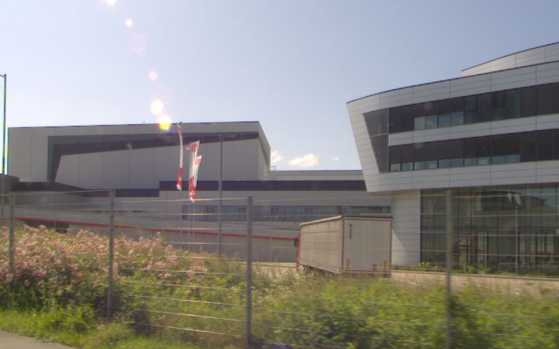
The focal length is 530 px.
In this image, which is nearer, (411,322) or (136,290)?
(411,322)

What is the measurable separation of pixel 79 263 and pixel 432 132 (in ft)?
172

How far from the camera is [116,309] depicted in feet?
26.5

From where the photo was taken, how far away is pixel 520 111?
52.9 meters

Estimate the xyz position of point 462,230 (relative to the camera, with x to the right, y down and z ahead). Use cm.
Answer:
(193, 59, 591)

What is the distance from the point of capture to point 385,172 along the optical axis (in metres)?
59.6

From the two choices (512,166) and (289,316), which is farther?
(512,166)

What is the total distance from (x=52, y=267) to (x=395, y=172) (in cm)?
5267

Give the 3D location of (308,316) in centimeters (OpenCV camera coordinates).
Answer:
(36, 173, 666)

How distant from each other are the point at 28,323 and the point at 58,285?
109 cm

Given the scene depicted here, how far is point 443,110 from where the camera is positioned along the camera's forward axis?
187 ft

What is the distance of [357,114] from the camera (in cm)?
6370

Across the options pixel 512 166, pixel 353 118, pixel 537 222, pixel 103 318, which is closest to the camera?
pixel 537 222

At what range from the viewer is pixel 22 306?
879 centimetres

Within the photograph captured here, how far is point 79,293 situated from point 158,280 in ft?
5.44

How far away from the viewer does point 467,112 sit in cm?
5560

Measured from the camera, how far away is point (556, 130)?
51.2 m

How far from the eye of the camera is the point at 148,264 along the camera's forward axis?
1022cm

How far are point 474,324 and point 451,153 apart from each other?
52338 millimetres

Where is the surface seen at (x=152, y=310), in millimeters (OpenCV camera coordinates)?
(-1981, 2041, 7970)

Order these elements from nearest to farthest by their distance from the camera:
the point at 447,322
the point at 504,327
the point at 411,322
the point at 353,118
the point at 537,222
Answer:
the point at 537,222, the point at 447,322, the point at 504,327, the point at 411,322, the point at 353,118

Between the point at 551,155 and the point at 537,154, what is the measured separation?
109 centimetres

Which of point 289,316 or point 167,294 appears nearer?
point 289,316
